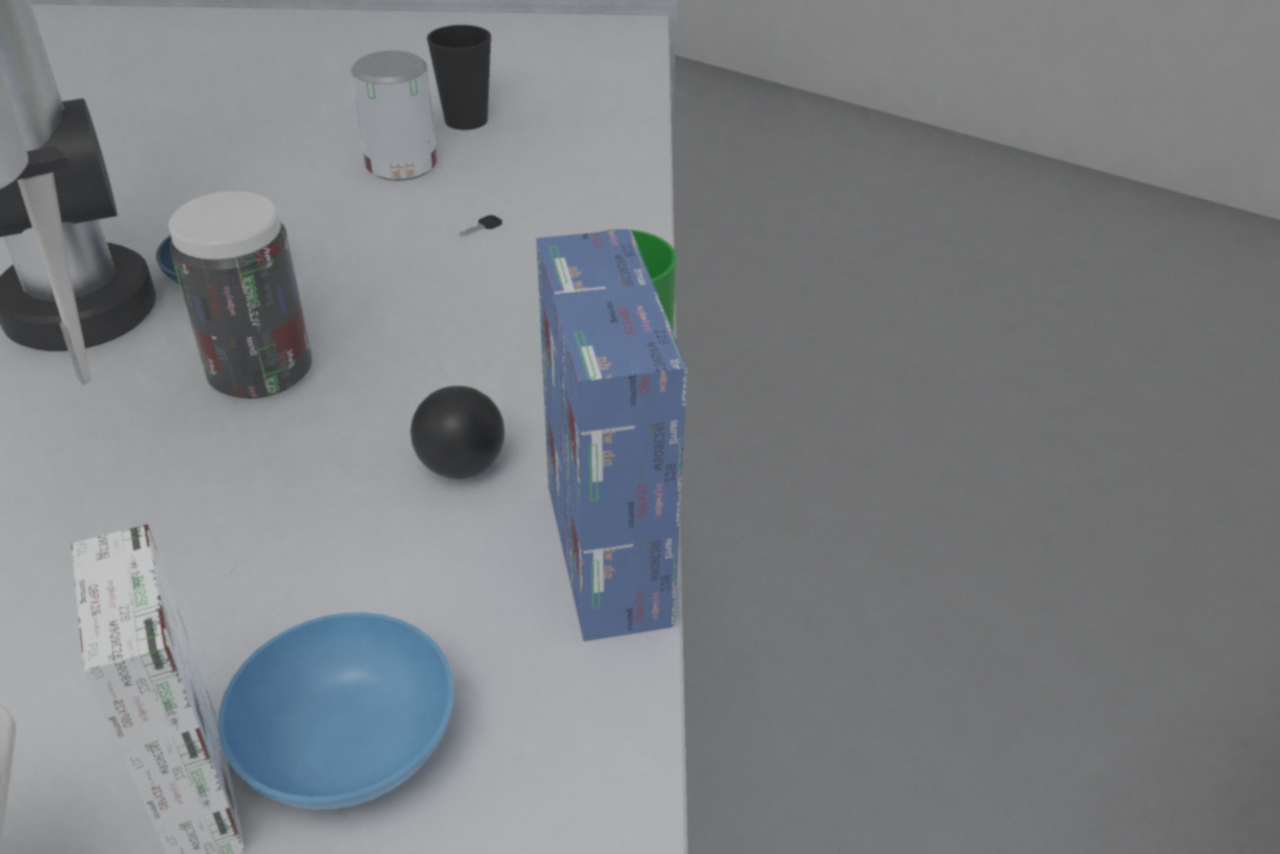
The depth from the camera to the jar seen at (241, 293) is 85.6 cm.
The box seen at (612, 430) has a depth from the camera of 63.3 cm.
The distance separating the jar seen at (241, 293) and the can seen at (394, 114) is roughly 36.3 cm.
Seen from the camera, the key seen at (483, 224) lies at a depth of 112.8 cm.
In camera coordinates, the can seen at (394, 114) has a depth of 114.8 cm.
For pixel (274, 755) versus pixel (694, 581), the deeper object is pixel (694, 581).
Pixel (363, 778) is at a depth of 65.7 cm.
